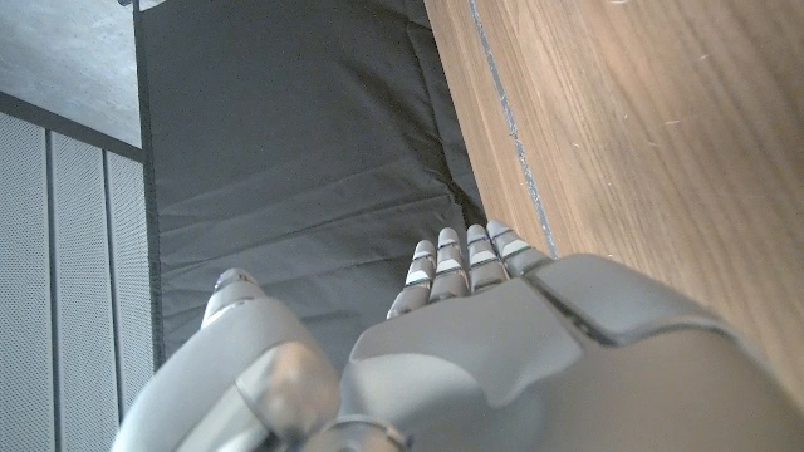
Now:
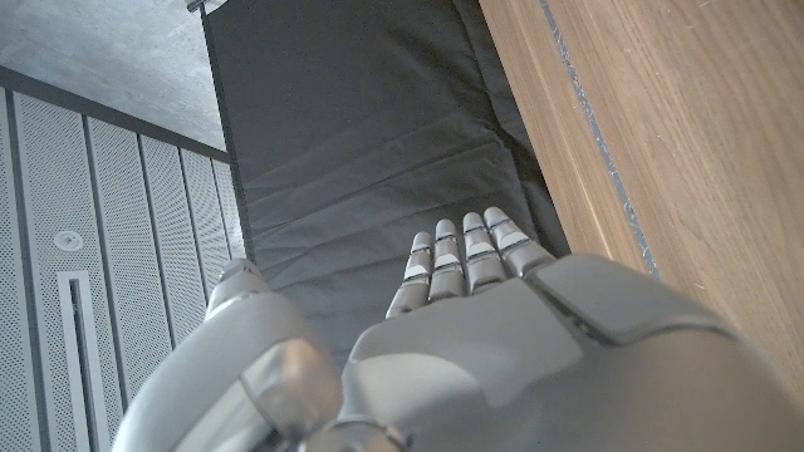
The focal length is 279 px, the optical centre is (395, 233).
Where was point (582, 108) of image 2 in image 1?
[529, 188]
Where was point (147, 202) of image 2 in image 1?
[48, 212]
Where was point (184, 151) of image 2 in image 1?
[109, 154]
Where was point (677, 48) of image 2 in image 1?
[634, 163]
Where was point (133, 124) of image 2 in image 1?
[43, 118]
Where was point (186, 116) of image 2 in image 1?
[116, 116]
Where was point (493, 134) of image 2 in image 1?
[444, 187]
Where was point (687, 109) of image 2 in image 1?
[644, 239]
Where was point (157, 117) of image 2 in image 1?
[78, 113]
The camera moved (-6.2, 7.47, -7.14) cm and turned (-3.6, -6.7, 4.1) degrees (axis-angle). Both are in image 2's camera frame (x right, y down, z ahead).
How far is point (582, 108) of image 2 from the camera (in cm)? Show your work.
Same point in image 1: (529, 188)
Lens distortion: small, but non-square pixels can throw off triangulation
Depth: about 38.5 cm
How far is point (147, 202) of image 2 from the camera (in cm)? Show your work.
Same point in image 1: (48, 212)
Lens distortion: small
With the camera's turn undone = (48, 212) rotated by (3.6, 6.7, -4.1) degrees = (119, 219)
Disparity in x = 119 - 147 = -28 px
Pixels from centre = 119 - 395 = -276 px
Depth = (focal length * move right - pixels from centre * move ahead) / disparity = (279 * (-6.2) - (-276) * (-7.14)) / (-28) = (-1729.8 - 1970.64) / (-28) = -3700.44 / (-28) = 132.2 cm
